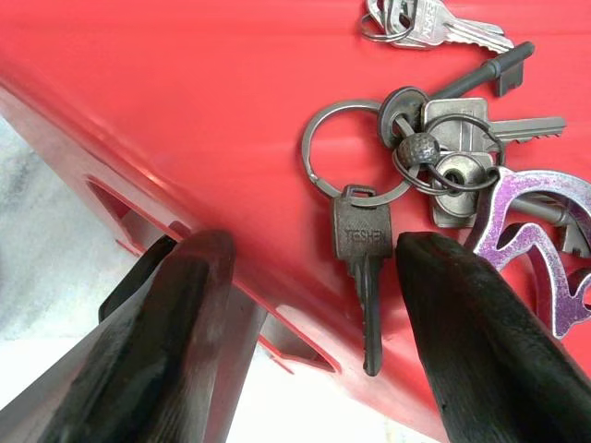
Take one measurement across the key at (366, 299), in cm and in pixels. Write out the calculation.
Physical size: about 4.9 cm
Edges: (358, 186), (373, 375)
Size in the image = sqrt((373 - 358)^2 + (375 - 186)^2) = 190 px
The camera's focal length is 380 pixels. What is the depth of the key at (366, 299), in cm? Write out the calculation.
Depth = focal length * physical size / size in the image = 380 * 4.9 / 190 = 9.8 cm
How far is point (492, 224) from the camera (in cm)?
10.2
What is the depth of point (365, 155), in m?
0.114
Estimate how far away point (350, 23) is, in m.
0.124
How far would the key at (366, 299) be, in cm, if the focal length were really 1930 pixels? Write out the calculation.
Depth = focal length * physical size / size in the image = 1930 * 4.9 / 190 = 49.8 cm
